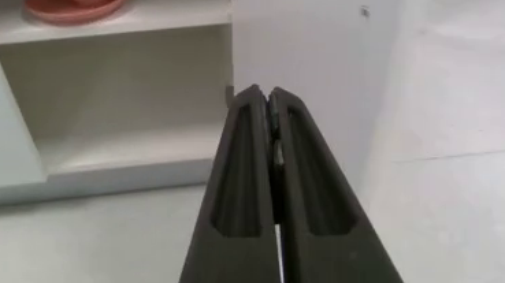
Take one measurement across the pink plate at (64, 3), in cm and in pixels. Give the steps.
True size ≈ 16.1 cm
Edges: (25, 4), (123, 2)
Apparent size = √((123 - 25)² + (4 - 2)²) = 98 px
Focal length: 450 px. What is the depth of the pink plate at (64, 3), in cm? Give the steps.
Distance = focal length × true size / apparent size = 450 × 16.1 / 98 = 73.9 cm
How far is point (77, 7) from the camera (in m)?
0.718
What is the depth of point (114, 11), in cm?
72.1
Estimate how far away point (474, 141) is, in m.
1.054
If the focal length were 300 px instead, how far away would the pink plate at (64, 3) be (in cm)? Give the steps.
Distance = focal length × true size / apparent size = 300 × 16.1 / 98 = 49.3 cm
